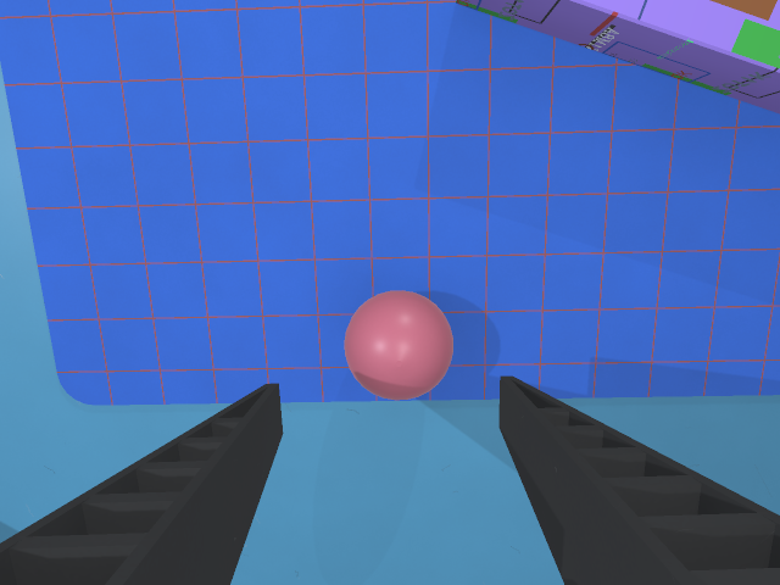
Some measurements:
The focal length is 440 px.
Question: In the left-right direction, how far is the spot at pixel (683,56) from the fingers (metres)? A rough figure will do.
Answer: Right: 0.10 m.

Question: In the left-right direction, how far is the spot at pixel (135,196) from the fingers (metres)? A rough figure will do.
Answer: Left: 0.11 m.

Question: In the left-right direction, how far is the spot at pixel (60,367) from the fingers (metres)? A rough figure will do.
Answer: Left: 0.15 m.

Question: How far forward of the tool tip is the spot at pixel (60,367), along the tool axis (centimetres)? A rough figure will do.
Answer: 7 cm.

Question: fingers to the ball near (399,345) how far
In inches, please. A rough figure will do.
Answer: 1 in.

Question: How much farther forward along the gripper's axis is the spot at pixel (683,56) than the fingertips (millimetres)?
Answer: 42 mm.

